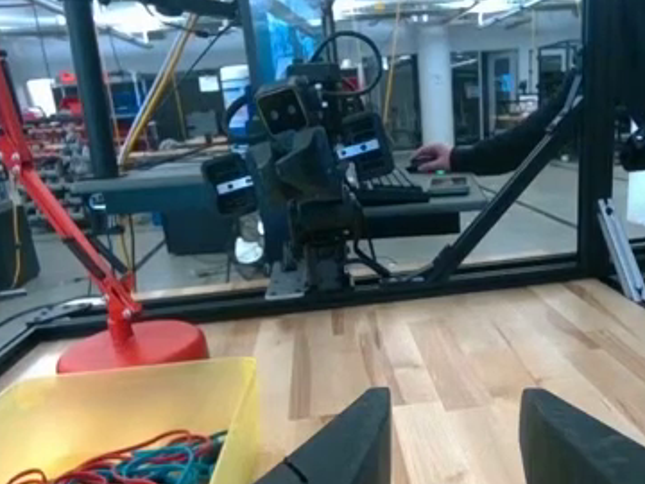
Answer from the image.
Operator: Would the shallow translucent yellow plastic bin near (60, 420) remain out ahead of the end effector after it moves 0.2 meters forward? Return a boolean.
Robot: true
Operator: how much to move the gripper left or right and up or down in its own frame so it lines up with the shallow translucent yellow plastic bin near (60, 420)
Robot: 9.5 inches left, then 5.7 inches down
